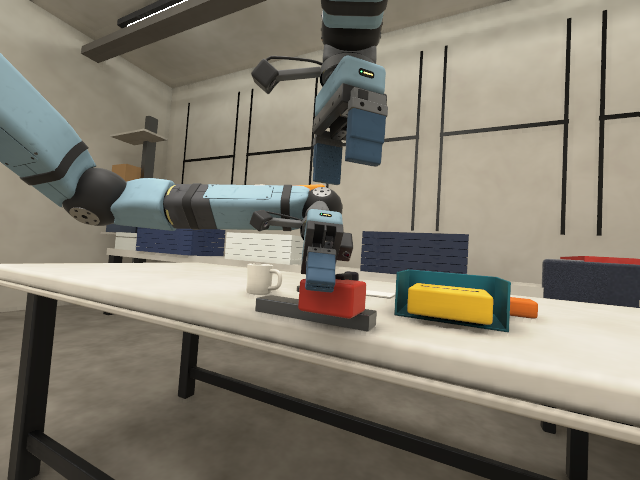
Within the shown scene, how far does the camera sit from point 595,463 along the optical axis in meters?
1.345

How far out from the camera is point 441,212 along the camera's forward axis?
3033 millimetres

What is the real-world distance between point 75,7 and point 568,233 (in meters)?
5.774

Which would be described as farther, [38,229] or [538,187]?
[38,229]

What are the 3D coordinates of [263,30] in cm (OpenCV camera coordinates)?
(-68.9, -255.6, 351.0)

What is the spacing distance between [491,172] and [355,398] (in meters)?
2.470

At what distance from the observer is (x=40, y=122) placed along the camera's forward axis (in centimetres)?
39.9

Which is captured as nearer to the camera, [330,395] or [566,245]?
[330,395]

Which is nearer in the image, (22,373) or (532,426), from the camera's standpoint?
(22,373)

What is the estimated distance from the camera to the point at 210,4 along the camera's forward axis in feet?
9.257

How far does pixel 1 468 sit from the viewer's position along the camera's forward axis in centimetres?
109.3

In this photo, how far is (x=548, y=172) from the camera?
8.757ft

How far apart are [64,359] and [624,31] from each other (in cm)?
526.6

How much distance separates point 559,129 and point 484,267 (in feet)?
4.694

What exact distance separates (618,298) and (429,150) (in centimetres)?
209.1

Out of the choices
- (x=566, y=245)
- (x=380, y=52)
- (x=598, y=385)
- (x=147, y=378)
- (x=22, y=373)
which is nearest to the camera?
(x=598, y=385)

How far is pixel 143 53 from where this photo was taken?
409.2cm

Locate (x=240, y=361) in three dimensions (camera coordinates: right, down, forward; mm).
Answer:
(-626, 956, 2265)

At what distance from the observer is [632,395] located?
0.315 metres

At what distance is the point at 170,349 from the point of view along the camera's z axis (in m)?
2.420

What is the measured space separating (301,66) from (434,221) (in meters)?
2.732

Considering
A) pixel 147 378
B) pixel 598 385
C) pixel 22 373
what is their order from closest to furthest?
pixel 598 385 → pixel 22 373 → pixel 147 378

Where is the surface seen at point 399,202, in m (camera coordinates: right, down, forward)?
(0.891, -0.420, 3.222)
